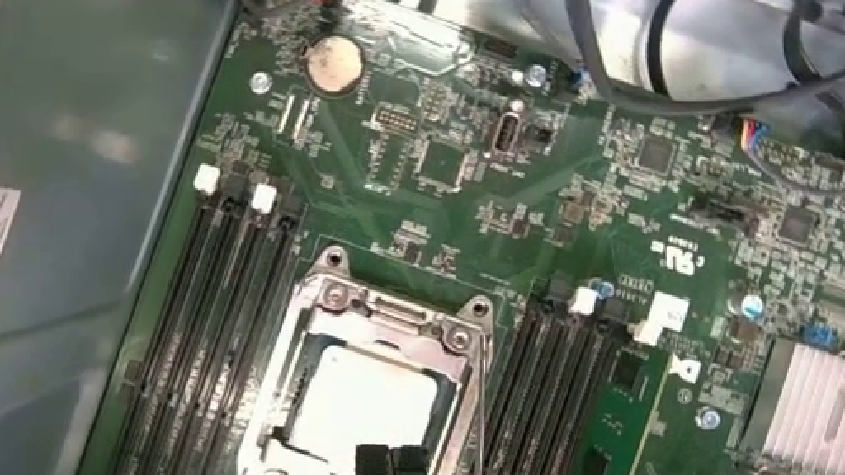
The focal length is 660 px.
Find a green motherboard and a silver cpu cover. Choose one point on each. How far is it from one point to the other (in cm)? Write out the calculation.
Green motherboard: pixel (416, 149), depth ≈ 23.9 cm
Silver cpu cover: pixel (373, 365), depth ≈ 22.9 cm
Difference across the image ≈ 7.8 cm
Depth difference = 23.9 − 22.9 = 1.0 cm
Straight-line distance = √(difference across the image² + depth difference²) = √(7.8² + 1.0²) = 7.9 cm
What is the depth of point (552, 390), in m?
0.234
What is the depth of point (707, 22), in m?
0.254
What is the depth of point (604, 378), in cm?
23.1
